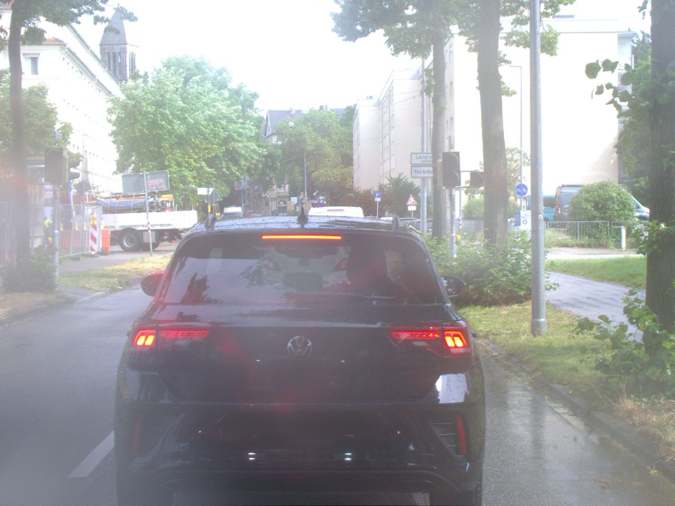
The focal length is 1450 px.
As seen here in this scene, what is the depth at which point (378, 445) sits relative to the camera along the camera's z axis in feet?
20.6

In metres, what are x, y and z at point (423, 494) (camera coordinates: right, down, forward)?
(0.38, 1.06, 6.37)

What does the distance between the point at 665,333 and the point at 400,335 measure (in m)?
5.16

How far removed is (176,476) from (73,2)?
1948 centimetres

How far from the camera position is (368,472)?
632cm

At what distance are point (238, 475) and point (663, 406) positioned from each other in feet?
17.4

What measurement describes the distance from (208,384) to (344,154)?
35.0 m

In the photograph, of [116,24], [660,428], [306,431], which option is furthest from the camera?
[116,24]

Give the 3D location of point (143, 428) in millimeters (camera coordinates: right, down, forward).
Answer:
(-861, 774, 6421)

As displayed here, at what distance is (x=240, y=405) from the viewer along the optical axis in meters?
6.39

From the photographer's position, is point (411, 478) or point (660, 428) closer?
point (411, 478)

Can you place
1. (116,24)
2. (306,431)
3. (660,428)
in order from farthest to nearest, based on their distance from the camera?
(116,24), (660,428), (306,431)

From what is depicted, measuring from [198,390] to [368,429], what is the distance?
0.79m

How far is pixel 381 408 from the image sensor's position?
6.42 m

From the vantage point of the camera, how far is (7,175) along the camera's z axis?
55.6 m

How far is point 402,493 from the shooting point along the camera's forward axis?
6.40 metres

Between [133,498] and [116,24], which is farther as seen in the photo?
[116,24]

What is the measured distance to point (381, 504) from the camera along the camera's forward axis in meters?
6.31

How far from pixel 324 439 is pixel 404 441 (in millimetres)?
447

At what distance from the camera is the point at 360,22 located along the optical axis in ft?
123

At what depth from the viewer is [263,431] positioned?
6.26 m

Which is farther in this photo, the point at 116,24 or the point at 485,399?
the point at 116,24

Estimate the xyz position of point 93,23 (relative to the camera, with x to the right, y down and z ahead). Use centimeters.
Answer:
(-452, -422, 2676)
